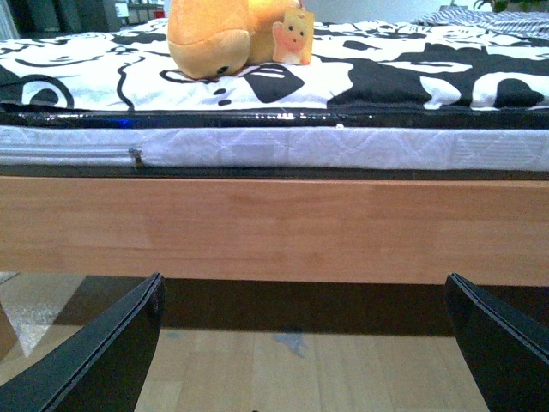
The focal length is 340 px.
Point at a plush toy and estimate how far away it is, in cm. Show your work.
Location: (216, 38)
Opposite edges: (167, 39), (274, 39)
Size in the image = 274 - 167 = 107 px
Actual size: about 13.3 cm
Distance = focal length * actual size / size in the image = 340 * 13.3 / 107 = 42.3 cm
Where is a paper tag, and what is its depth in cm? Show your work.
Location: (294, 33)
Opposite edges: (273, 35), (313, 36)
Size in the image = sqrt((313 - 273)^2 + (36 - 35)^2) = 40 px
Actual size: about 5.2 cm
Distance = focal length * actual size / size in the image = 340 * 5.2 / 40 = 44.2 cm
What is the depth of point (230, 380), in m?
0.641
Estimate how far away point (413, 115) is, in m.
0.385
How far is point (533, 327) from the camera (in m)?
0.074
